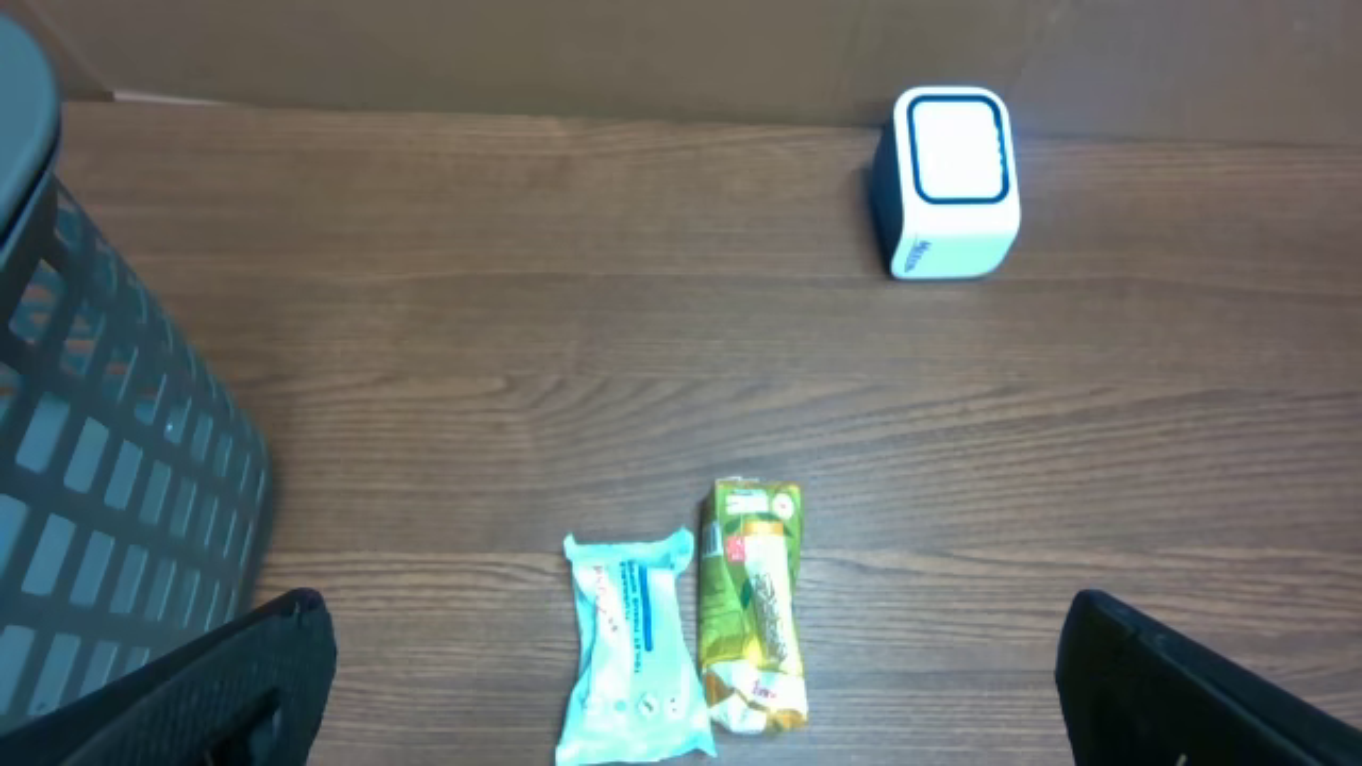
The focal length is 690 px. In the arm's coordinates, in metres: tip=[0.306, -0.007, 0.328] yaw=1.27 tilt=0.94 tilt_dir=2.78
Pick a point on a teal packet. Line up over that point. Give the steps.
Teal packet: at (635, 722)
Going straight down, the gripper lands at: (635, 714)
Offset right in the picture ≈ 0.000 m
Offset up in the picture ≈ -0.004 m
Picture right, in the arm's axes = (cos(yaw), sin(yaw)) = (cos(1.27), sin(1.27)) = (0.296, 0.955)
Picture up, in the arm's axes = (-sin(yaw), cos(yaw)) = (-0.955, 0.296)
Move = offset right × picture right + offset up × picture up = 0.000 × (0.296, 0.955) + (-0.004) × (-0.955, 0.296) = (0.004, -0.001) m
Target = tip + move = (0.306, -0.007) + (0.004, -0.001) = (0.310, -0.008) m
Length of the move = √(0.004² + (-0.001)²) = 0.004 m
Lined up to begin with (within 0.02 m)? 0.004 < 0.02, so yes
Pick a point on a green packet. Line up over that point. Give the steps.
Green packet: at (754, 511)
Going straight down, the gripper lands at: (635, 714)
Offset right in the picture ≈ 0.065 m
Offset up in the picture ≈ 0.106 m
Picture right, in the arm's axes = (cos(yaw), sin(yaw)) = (cos(1.27), sin(1.27)) = (0.296, 0.955)
Picture up, in the arm's axes = (-sin(yaw), cos(yaw)) = (-0.955, 0.296)
Move = offset right × picture right + offset up × picture up = 0.065 × (0.296, 0.955) + 0.106 × (-0.955, 0.296) = (-0.082, 0.093) m
Target = tip + move = (0.306, -0.007) + (-0.082, 0.093) = (0.224, 0.086) m
Length of the move = √((-0.082)² + 0.093²) = 0.124 m
Lined up to begin with (within 0.02 m)? 0.124 ≥ 0.02, so no
